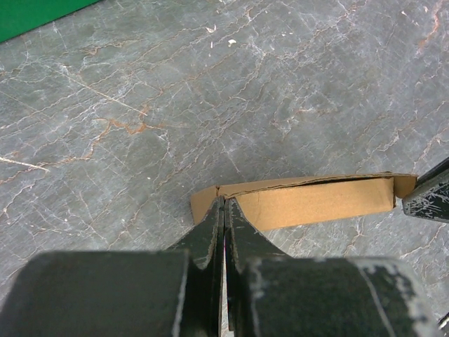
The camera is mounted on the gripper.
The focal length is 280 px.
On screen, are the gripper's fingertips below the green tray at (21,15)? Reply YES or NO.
YES
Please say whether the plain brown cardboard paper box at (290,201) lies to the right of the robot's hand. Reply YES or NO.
YES
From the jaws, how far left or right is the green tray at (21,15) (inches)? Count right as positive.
-6.3
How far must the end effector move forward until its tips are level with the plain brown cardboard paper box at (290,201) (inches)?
0.4
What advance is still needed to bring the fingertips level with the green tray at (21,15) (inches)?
5.9
